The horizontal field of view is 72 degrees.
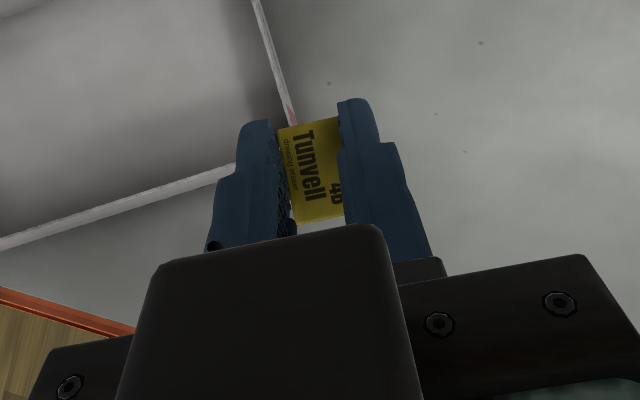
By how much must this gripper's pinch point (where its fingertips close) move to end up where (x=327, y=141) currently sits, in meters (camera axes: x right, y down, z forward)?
(0.006, -0.001, -0.001)

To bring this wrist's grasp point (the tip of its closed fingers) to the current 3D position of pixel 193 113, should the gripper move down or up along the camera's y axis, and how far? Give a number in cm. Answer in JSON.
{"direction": "up", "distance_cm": 2.2}

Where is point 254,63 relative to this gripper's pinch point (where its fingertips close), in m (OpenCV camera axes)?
(-0.029, -0.046, 0.057)

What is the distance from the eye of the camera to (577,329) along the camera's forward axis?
62 mm

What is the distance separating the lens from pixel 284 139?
157mm

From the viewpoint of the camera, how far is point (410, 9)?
209mm

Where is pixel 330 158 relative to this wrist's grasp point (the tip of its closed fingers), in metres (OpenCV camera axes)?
(0.007, 0.005, -0.001)

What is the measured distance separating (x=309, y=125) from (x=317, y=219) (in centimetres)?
3.3

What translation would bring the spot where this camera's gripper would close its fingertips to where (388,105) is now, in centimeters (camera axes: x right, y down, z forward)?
(3.5, -2.4, 5.2)

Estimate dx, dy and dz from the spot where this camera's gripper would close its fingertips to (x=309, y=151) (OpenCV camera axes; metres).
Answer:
(-0.001, 0.003, -0.001)

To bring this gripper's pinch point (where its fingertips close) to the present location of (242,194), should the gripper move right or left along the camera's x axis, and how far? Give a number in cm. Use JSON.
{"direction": "left", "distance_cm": 1.8}

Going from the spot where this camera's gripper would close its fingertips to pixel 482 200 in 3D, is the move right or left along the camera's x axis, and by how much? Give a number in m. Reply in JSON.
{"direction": "right", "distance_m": 0.077}

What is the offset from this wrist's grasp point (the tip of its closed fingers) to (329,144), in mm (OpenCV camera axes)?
(6, 1, -1)

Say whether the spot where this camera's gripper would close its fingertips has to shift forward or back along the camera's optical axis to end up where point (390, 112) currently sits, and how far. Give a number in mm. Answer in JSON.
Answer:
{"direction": "forward", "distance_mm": 52}

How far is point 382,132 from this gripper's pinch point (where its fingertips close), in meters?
0.06

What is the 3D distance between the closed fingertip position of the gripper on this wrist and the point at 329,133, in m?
0.007

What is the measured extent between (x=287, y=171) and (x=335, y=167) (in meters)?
0.02

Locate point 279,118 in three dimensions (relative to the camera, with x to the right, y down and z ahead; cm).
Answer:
(-1.9, -3.9, 21.2)

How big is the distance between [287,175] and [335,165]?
17mm

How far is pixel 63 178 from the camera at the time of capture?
223 millimetres
